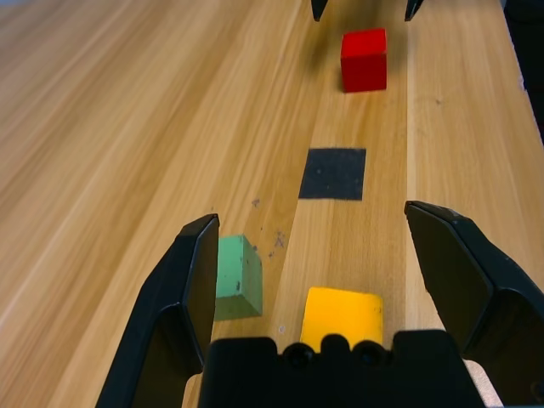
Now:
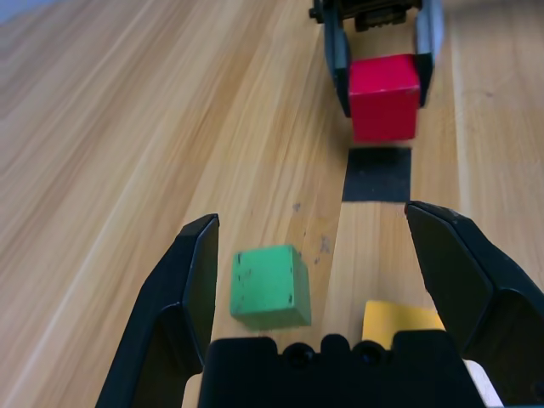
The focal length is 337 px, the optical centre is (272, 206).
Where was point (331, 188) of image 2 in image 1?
[289, 185]
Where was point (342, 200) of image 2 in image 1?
[299, 197]
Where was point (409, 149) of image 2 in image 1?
[363, 150]
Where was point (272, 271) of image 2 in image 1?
[223, 260]
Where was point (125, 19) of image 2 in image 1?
[99, 21]
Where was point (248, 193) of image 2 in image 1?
[210, 190]
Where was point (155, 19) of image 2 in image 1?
[130, 22]
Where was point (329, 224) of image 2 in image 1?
[285, 220]
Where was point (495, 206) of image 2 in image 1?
[437, 203]
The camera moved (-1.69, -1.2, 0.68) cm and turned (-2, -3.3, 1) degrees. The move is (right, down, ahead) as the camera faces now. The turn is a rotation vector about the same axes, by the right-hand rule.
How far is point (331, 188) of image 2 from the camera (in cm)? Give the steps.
In image 1: (289, 185)
Lens distortion: small
Corrected for the turn = (289, 185) rotated by (2, 3.3, -1) degrees = (308, 173)
Shift in x = 308 - 331 = -23 px
Pixels from centre = 308 - 272 = 36 px
Depth = (focal length * move right - pixels from centre * move ahead) / shift = (337 * (-1.69) - 36 * 0.68) / (-23) = (-569.53 - 24.48) / (-23) = -594.01 / (-23) = 25.8 cm
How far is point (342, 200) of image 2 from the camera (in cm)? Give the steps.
In image 1: (299, 197)
Lens distortion: small
Corrected for the turn = (299, 197) rotated by (2, 3.3, -1) degrees = (318, 184)
Shift in x = 318 - 342 = -24 px
Pixels from centre = 318 - 272 = 46 px
Depth = (focal length * move right - pixels from centre * move ahead) / shift = (337 * (-1.69) - 46 * 0.68) / (-24) = (-569.53 - 31.28) / (-24) = -600.81 / (-24) = 25.0 cm
